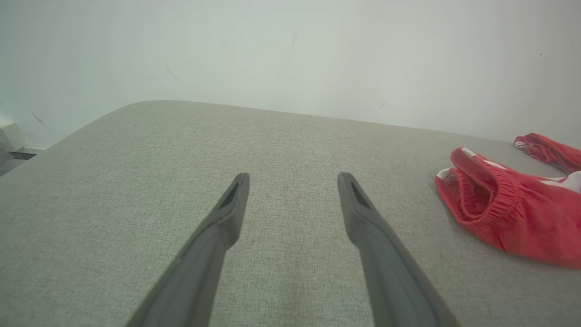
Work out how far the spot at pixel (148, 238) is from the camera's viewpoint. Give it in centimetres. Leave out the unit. 18.8
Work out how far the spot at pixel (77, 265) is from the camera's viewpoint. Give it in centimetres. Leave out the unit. 16.3
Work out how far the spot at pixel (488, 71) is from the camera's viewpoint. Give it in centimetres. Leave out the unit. 57.3
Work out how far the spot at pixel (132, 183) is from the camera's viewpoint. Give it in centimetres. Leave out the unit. 23.5
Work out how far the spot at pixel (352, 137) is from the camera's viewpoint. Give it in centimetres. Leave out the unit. 37.9
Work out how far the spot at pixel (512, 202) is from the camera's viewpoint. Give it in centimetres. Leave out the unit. 19.3
